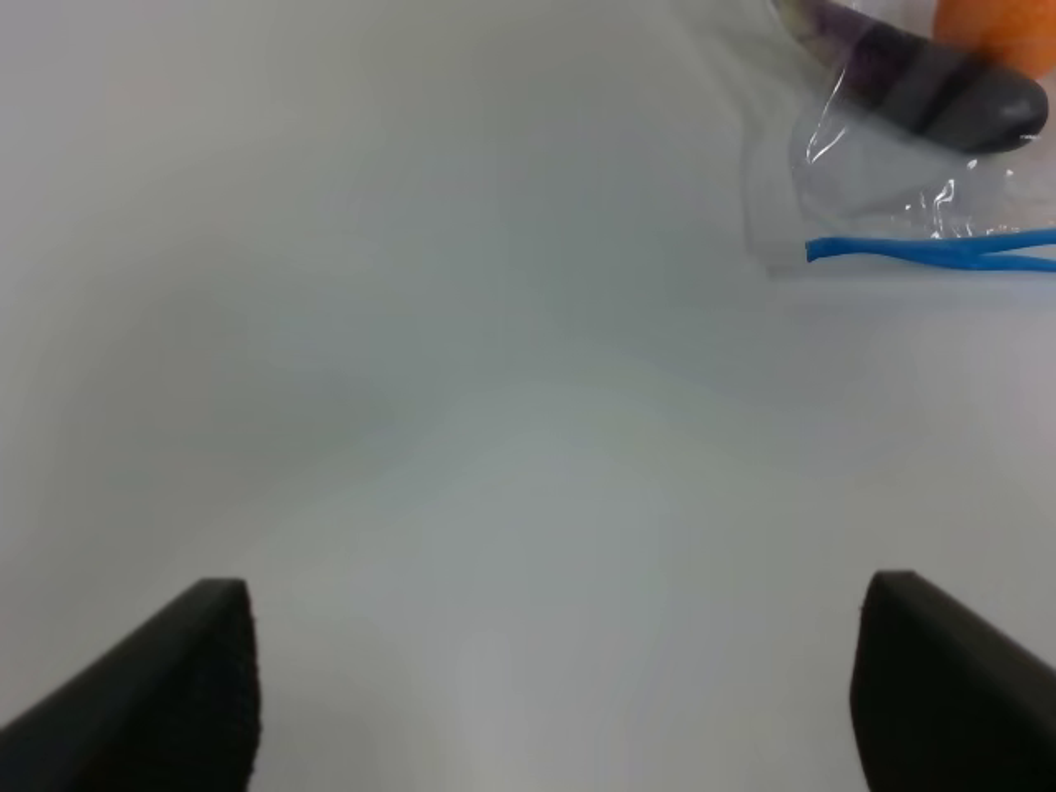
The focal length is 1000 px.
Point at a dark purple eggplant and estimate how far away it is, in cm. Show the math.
Position in the image: (941, 91)
Endpoints: (801, 42), (1040, 129)
Apparent size = sqrt((1040 - 801)**2 + (129 - 42)**2) = 254 px
Actual size ~ 14.8 cm
Distance = focal length * actual size / apparent size = 1000 * 14.8 / 254 = 58.3 cm
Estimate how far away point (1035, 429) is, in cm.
46.6
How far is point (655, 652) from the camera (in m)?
0.395
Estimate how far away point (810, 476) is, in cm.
44.7
